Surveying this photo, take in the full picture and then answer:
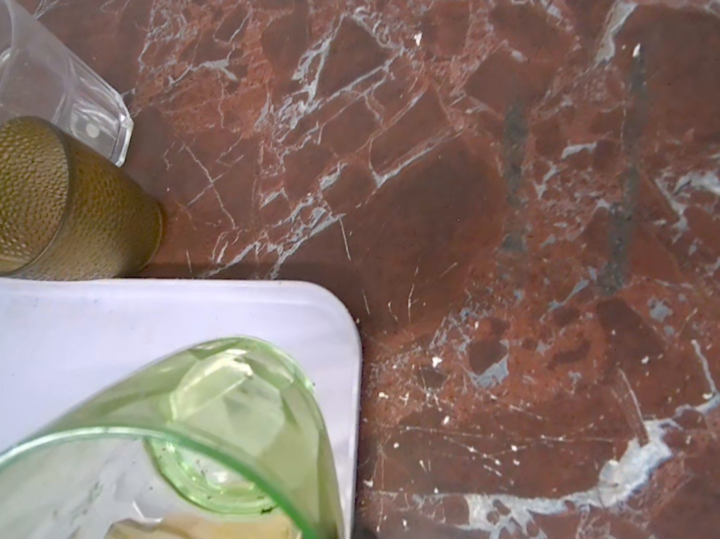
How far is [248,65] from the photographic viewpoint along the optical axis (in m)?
0.30

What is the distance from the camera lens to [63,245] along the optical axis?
0.719 ft

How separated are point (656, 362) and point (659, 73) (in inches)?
4.69

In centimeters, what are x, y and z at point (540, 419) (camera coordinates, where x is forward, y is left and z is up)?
(21.6, -7.6, -6.0)

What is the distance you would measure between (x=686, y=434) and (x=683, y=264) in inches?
2.50

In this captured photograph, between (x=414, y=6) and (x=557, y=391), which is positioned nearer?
(x=557, y=391)

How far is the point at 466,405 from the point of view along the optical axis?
0.23 metres

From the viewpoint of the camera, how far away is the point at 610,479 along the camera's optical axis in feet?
0.67

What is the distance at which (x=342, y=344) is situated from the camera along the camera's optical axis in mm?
242

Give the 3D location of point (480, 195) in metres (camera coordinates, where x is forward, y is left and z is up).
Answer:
(0.241, -0.057, 0.033)

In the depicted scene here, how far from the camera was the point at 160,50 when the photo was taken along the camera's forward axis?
12.62 inches

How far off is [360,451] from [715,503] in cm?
14.0

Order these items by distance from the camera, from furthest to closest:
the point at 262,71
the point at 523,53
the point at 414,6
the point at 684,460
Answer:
the point at 262,71 > the point at 414,6 > the point at 523,53 > the point at 684,460

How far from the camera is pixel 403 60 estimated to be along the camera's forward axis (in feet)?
0.87

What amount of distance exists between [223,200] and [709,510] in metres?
0.26

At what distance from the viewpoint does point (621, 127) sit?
228 mm

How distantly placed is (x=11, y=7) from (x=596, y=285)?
30.3 centimetres

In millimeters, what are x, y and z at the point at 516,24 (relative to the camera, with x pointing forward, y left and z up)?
(251, -77, 114)

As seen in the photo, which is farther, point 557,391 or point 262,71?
point 262,71

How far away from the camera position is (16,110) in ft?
0.78

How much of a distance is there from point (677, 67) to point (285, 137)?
191 mm

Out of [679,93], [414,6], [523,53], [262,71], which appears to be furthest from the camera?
[262,71]

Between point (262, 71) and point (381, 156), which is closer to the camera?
point (381, 156)
